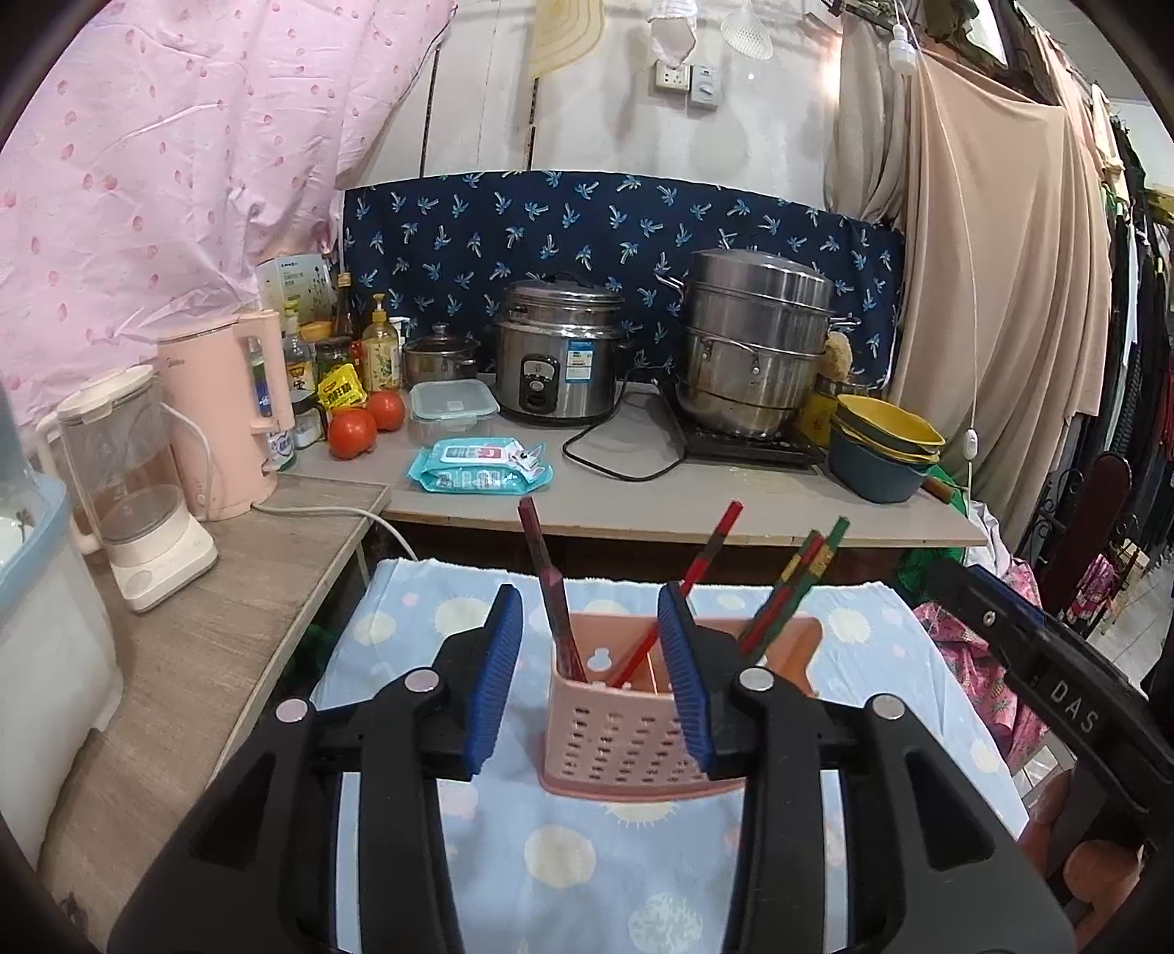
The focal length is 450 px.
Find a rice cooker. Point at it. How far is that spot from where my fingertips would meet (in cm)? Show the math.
Where the fingertips would meet: pixel (587, 593), depth: about 13.1 cm
Rice cooker: pixel (558, 359), depth: about 77.9 cm
Ahead = object depth - fingertip depth = 77.9 - 13.1 = 64.8 cm
Right of the fingertips: about -5.2 cm
Down from the fingertips: about -24.0 cm
Total distance = sqrt(ahead^2 + right^2 + down^2) = sqrt(64.8^2 + (-5.2)^2 + (-24.0)^2) = 69.3 cm
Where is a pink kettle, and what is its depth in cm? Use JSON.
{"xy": [221, 411], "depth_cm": 40.3}
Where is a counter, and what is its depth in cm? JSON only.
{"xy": [661, 499], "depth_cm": 65.4}
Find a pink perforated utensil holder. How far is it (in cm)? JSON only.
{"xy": [624, 734], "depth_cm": 23.9}
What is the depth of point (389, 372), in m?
0.88
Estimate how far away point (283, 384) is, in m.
0.45
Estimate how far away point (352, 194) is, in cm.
85.7
